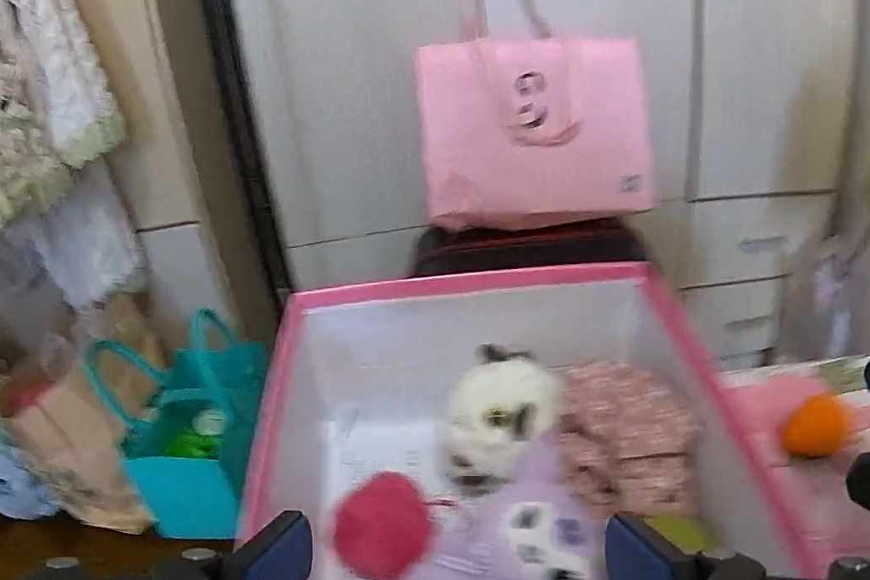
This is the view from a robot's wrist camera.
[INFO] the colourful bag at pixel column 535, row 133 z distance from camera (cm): 80.9
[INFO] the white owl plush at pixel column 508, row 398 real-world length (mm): 79
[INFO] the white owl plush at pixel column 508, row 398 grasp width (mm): 51
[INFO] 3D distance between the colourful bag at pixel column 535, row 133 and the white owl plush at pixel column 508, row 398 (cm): 59.4
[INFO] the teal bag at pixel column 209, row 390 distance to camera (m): 0.917
